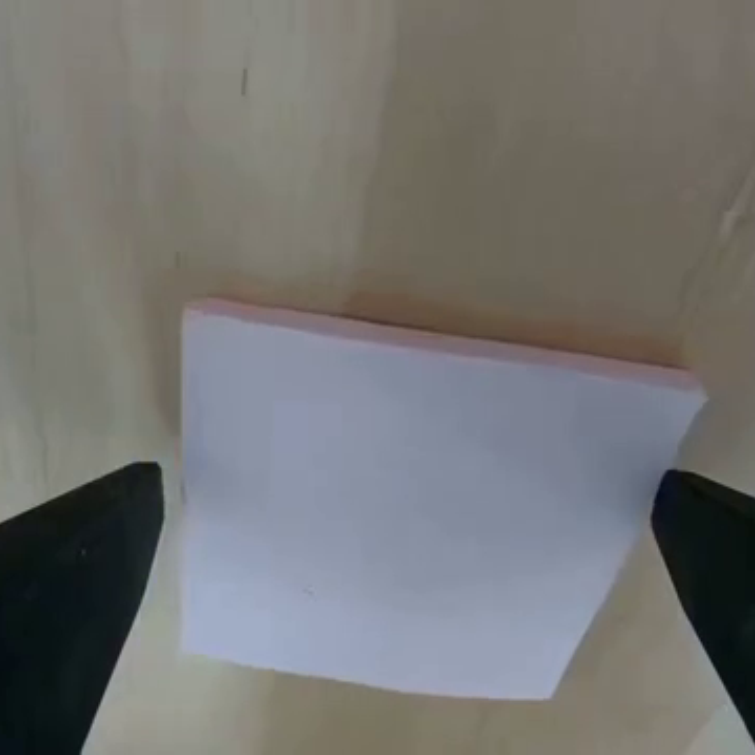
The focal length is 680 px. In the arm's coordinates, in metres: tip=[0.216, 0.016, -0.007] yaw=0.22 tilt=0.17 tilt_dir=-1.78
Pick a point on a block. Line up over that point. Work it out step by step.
Block: pixel (428, 504)
Going straight down, the gripper lands at: (410, 487)
Error right in the picture ≈ 0.003 m
Error up in the picture ≈ -0.004 m
Picture right, in the arm's axes = (cos(yaw), sin(yaw)) = (cos(0.22), sin(0.22)) = (0.976, 0.218)
Picture up, in the arm's axes = (-sin(yaw), cos(yaw)) = (-0.218, 0.976)
Move = error right × picture right + error up × picture up = 0.003 × (0.976, 0.218) + (-0.004) × (-0.218, 0.976) = (0.004, -0.003) m
Target = tip + move = (0.216, 0.016) + (0.004, -0.003) = (0.220, 0.013) m
Distance to move = √(0.004² + (-0.003)²) = 0.005 m
Lined up before the move (within 0.02 m)? 0.005 < 0.02, so yes
